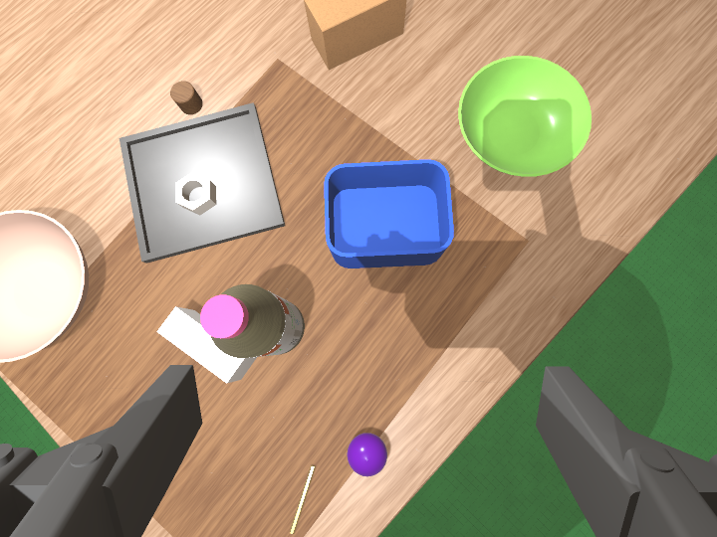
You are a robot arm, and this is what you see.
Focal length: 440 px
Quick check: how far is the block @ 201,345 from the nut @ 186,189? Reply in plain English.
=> From the block @ 201,345 to the nut @ 186,189 it is 18.1 cm.
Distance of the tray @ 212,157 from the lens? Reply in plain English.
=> From the viewpoint of this photo, the tray @ 212,157 is 50.8 cm away.
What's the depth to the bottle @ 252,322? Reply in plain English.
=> From the lens, the bottle @ 252,322 is about 32.2 cm away.
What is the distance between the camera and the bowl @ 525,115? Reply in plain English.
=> The scene depth at the bowl @ 525,115 is 50.6 cm.
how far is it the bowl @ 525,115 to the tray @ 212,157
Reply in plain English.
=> The distance of the bowl @ 525,115 from the tray @ 212,157 is about 36.7 cm.
